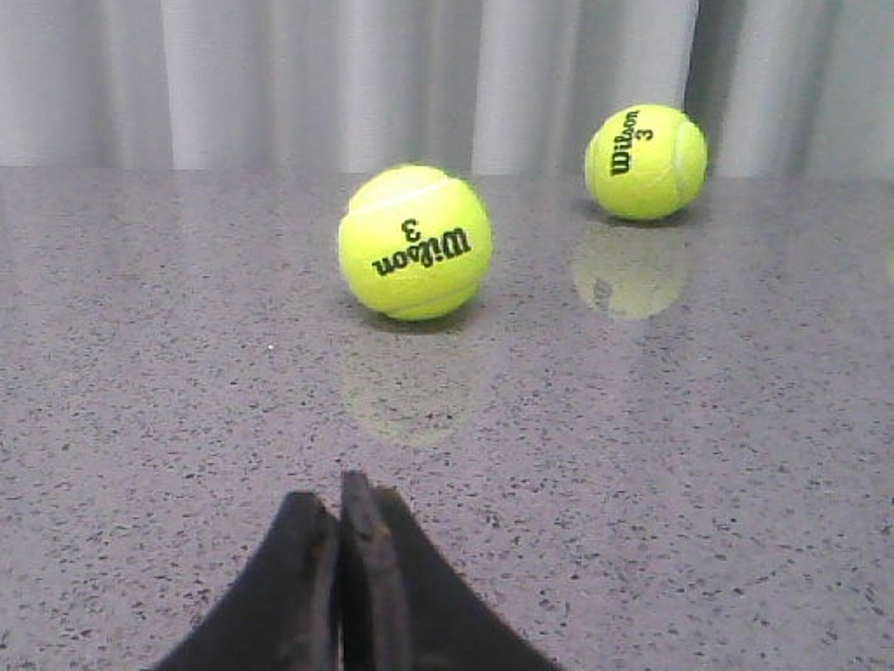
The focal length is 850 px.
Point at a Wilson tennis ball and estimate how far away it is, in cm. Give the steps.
Pixel: (414, 226)
Endpoints: (415, 165), (415, 318)
Size in the image = 318 - 165 = 153 px
Real size: about 6.6 cm
Depth = focal length * real size / size in the image = 850 * 6.6 / 153 = 36.7 cm
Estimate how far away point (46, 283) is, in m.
0.437
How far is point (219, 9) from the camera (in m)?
0.607
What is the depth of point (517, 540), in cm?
24.3
